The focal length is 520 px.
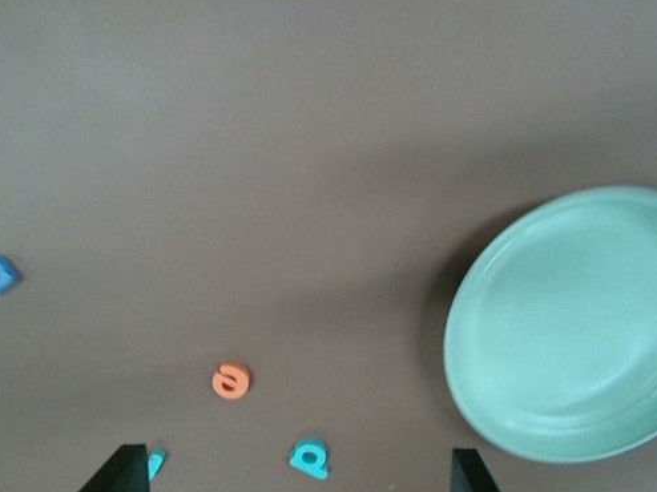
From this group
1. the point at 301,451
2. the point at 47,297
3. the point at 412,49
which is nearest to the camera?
the point at 412,49

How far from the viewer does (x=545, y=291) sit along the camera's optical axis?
0.35 meters

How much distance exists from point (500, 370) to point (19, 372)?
1.134 feet

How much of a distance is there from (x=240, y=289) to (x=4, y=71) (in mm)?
194

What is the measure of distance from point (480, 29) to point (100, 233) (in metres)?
0.27

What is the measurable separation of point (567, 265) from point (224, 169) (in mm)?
238

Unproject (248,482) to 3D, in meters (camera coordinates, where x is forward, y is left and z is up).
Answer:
(0.392, 0.063, -0.184)

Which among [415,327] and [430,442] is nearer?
[415,327]

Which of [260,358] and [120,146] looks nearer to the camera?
[120,146]

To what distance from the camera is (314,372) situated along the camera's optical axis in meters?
0.37

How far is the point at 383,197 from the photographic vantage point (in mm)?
338

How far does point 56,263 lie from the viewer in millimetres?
346

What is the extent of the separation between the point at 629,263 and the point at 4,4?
0.43 metres

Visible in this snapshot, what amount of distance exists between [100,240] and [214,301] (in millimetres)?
85

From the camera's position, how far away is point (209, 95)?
32.1cm

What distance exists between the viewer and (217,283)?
351 mm

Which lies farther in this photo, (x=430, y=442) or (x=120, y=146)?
(x=430, y=442)

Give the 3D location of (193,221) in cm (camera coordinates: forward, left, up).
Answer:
(34.1, 8.8, 1.6)

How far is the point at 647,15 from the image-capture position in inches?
12.33

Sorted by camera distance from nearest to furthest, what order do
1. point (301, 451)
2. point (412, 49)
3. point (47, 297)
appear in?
point (412, 49) < point (47, 297) < point (301, 451)

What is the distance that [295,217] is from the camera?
0.34 meters

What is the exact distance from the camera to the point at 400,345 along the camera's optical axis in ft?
1.20

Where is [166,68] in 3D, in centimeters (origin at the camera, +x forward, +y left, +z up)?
(31.7, 9.7, 10.7)
